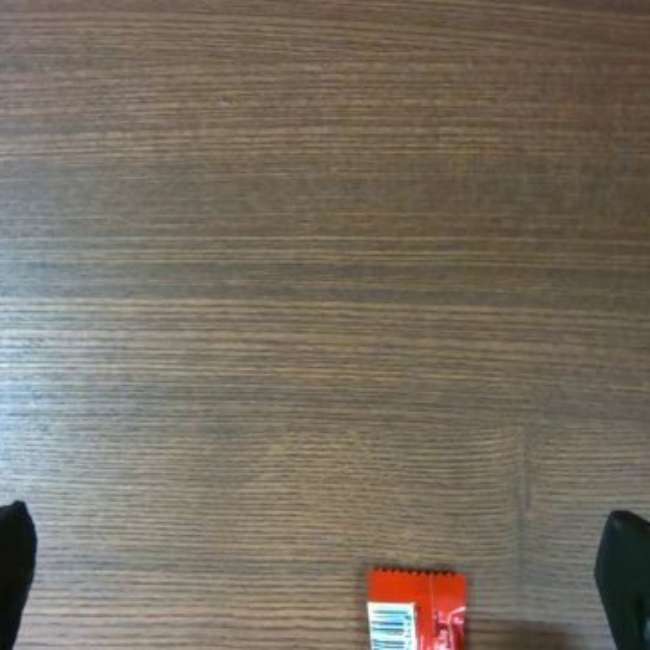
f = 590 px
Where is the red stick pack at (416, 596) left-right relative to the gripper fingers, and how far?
3.5cm right
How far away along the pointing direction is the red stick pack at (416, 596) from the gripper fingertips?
7.5cm
